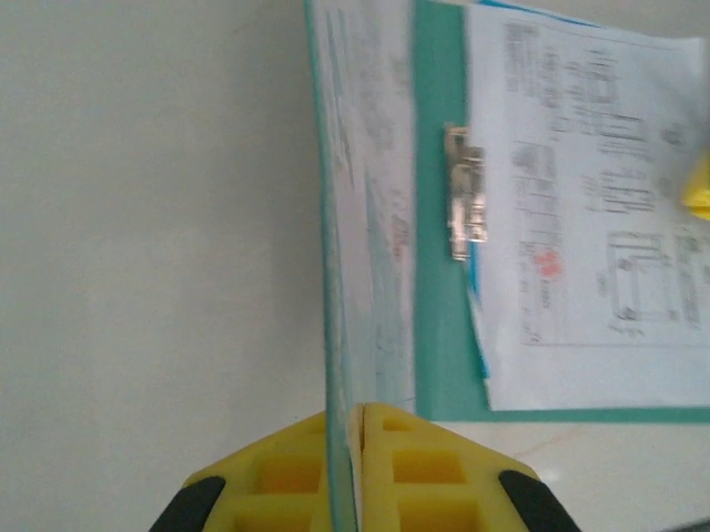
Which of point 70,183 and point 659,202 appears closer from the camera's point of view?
point 70,183

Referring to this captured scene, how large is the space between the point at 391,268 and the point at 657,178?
0.760 feet

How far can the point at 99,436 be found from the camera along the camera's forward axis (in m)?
0.24

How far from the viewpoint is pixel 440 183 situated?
300mm

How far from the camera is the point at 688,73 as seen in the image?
1.192 feet

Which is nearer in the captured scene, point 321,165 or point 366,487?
point 366,487

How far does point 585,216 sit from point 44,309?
0.36 meters

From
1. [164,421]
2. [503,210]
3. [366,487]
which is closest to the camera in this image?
[366,487]

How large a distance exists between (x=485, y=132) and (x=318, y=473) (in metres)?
0.29

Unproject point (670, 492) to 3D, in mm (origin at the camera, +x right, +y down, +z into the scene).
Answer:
(216, 156, 296)

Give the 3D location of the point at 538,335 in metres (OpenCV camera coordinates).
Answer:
(0.124, 0.048, 0.295)

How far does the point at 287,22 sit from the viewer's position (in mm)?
304

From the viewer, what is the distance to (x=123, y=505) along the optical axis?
0.767 feet

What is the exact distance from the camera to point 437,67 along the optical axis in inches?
12.51

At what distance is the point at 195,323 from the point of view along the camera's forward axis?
257 mm

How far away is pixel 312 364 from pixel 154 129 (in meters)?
0.18

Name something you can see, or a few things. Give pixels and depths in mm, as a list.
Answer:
- table (144, 222): 262 mm
- clip (466, 194): 303 mm
- sheets (588, 222): 319 mm
- folder (438, 277): 288 mm

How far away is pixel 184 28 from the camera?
0.29m
